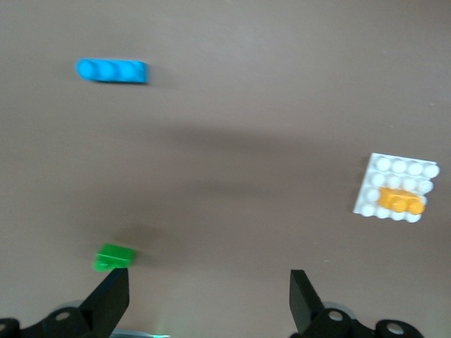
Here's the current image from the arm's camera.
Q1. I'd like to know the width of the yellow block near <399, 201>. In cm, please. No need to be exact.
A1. 4 centimeters

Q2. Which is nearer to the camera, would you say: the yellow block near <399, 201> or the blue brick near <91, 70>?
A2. the blue brick

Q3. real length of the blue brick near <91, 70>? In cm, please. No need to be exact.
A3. 11 centimeters

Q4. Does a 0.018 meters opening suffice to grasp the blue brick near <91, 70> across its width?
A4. no

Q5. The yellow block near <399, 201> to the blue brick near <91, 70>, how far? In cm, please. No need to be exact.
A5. 58 centimeters

